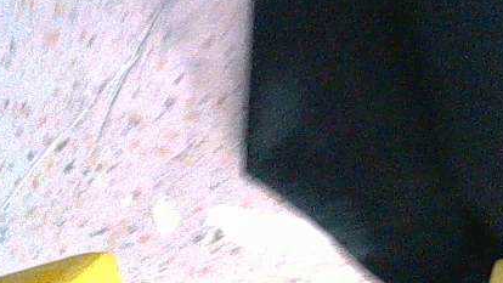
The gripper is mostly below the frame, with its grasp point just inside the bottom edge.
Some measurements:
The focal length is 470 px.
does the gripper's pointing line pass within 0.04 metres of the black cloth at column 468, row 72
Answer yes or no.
no
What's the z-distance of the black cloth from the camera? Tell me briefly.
Looks like 0.158 metres.
